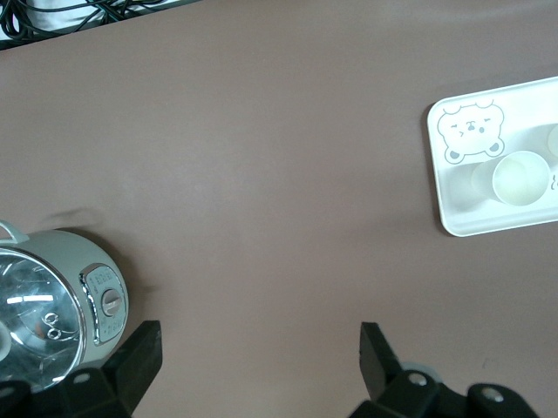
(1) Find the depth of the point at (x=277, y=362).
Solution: 59.8 centimeters
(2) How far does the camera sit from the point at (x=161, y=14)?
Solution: 55.1 centimeters
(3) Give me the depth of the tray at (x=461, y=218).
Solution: 54.6 centimeters
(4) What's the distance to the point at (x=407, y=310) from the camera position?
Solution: 57.2 centimeters
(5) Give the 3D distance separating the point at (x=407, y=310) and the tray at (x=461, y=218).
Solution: 17.8 centimeters
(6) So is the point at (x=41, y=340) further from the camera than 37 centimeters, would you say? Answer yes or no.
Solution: yes
